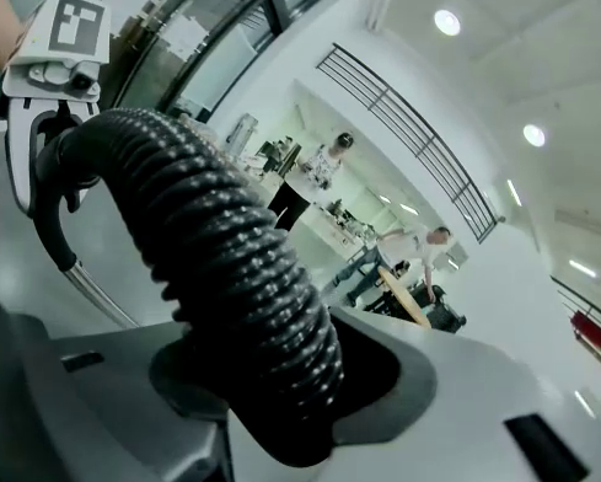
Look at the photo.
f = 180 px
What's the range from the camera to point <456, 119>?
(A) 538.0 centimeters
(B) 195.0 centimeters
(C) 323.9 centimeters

C

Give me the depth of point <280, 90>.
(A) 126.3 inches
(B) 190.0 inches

A

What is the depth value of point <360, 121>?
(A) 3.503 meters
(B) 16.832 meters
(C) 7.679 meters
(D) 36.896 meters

A

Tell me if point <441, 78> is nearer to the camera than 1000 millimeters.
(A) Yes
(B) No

B

